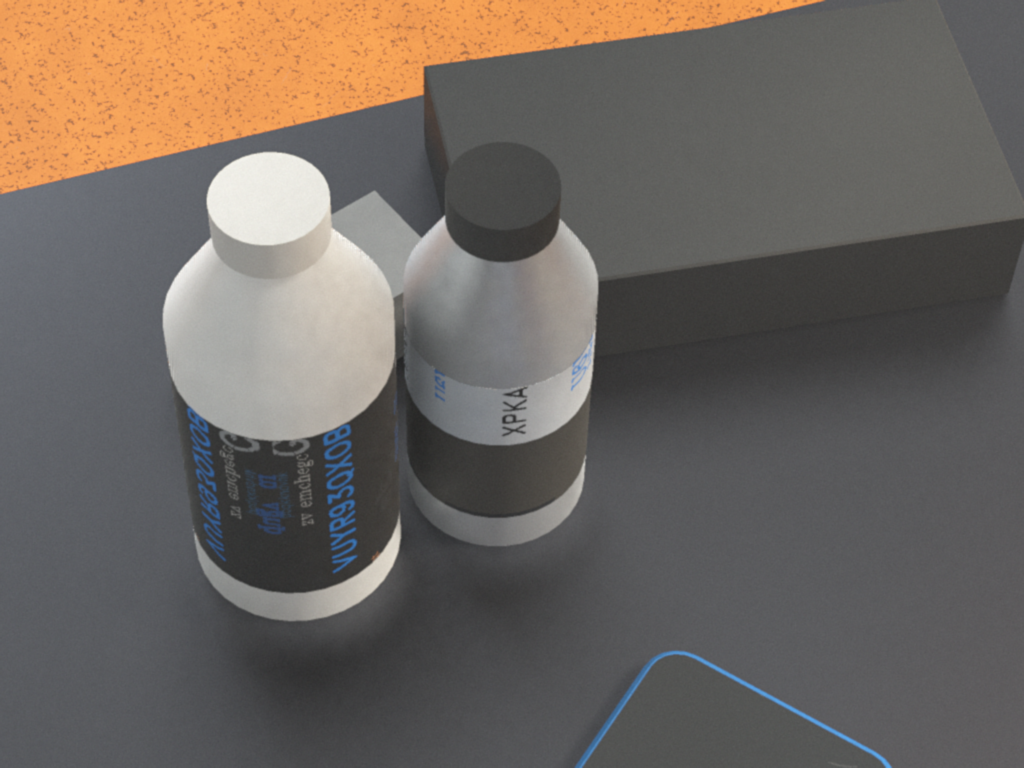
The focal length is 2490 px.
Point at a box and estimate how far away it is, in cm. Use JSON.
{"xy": [754, 168], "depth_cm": 76.6}
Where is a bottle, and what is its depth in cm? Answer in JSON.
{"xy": [498, 352], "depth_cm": 65.4}
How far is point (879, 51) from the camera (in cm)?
79.7
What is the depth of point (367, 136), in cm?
82.3
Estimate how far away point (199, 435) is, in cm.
65.2
